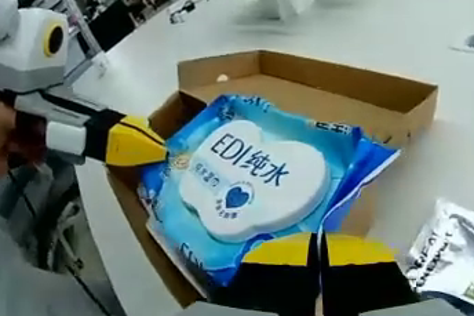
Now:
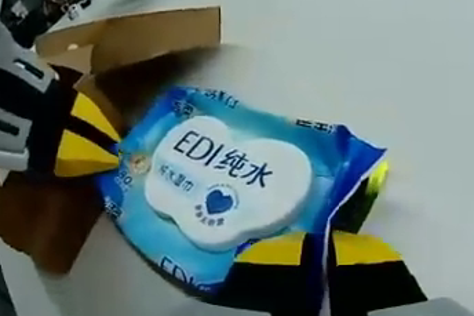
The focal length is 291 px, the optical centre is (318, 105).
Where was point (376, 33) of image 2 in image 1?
out of view
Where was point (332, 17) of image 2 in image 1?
out of view
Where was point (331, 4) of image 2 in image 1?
out of view
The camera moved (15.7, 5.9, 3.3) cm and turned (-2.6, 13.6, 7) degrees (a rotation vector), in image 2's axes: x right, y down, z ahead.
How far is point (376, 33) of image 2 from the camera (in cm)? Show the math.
Match in image 1: out of view, so can't triangulate
Depth by eye ≈ 26.8 cm
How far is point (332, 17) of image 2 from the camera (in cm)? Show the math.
Match in image 1: out of view, so can't triangulate
Depth by eye ≈ 30.5 cm
